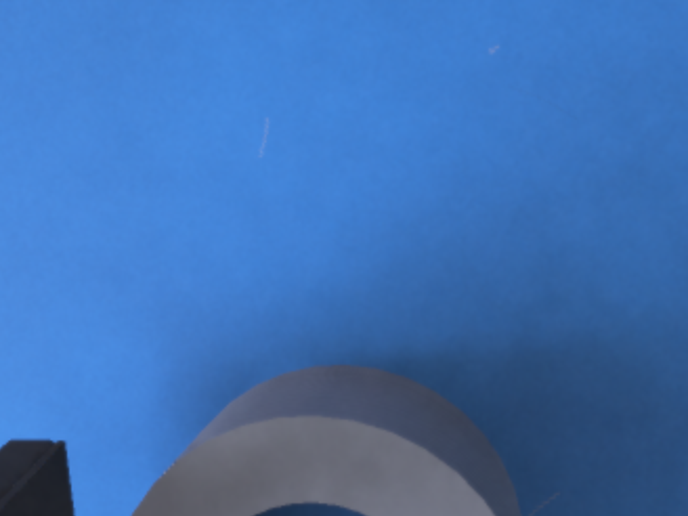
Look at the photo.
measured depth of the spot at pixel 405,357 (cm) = 10.8
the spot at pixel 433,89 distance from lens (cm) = 10.1
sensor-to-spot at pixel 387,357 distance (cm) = 10.9
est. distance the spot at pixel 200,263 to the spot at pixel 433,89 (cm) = 4.3
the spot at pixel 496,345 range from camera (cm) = 10.6
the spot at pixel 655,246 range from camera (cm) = 9.9
